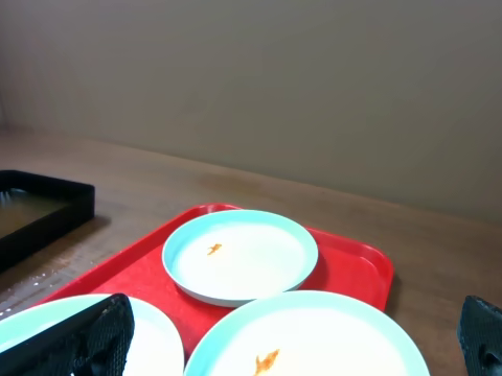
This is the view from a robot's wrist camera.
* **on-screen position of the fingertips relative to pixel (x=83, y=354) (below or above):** above
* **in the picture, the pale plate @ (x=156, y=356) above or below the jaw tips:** below
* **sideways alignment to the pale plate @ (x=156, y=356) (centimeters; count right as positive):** -11.7
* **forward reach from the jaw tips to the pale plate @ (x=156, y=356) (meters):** 0.123
